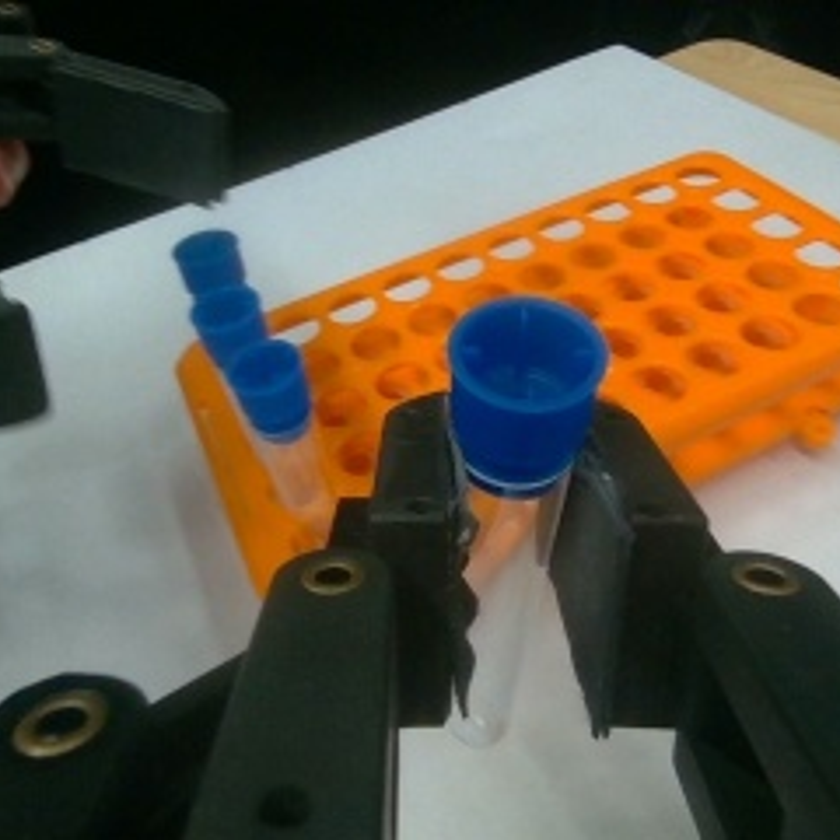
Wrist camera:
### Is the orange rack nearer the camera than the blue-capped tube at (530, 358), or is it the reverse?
blue-capped tube

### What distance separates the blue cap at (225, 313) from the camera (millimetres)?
171

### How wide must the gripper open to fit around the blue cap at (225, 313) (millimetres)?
15

